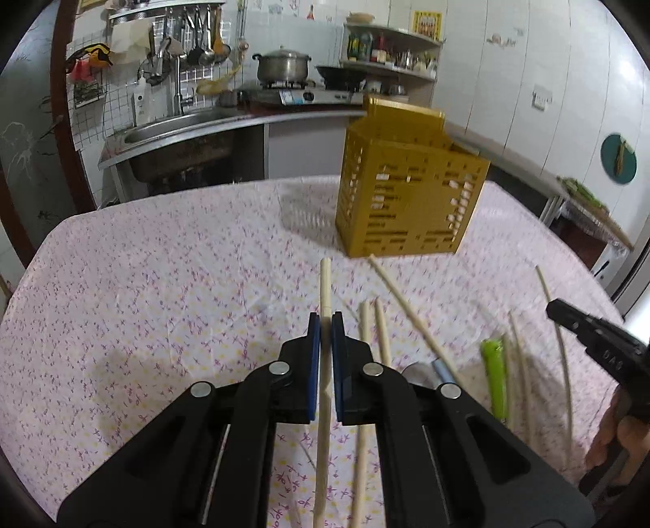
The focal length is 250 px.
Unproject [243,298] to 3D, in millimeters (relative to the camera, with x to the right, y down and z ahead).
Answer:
(-73, 35, 216)

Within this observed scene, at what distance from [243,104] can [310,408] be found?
1353 mm

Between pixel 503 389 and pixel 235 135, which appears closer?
pixel 503 389

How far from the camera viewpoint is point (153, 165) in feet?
2.252

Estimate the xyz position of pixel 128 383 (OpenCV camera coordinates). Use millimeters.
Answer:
(-156, 99, 135)

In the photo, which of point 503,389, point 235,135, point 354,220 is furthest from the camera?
point 235,135

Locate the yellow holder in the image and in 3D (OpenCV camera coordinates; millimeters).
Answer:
[410,191], at (85, -66, 230)

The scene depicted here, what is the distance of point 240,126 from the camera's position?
75.6 centimetres

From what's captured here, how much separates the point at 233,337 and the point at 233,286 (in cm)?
5.4

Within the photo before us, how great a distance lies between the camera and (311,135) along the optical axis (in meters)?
1.068

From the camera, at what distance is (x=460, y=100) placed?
1394 millimetres

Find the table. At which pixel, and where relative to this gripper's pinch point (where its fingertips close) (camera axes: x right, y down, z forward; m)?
(163, 284), offset (-0.162, -0.009, 0.083)

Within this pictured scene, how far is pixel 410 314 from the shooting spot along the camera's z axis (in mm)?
220

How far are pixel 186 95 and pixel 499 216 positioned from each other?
1.340m

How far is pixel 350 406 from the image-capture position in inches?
2.40

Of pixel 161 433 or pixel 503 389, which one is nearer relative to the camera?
pixel 161 433

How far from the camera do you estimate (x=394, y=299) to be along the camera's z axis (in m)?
0.234

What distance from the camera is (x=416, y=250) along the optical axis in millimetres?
283

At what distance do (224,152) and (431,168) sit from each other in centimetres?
87.2
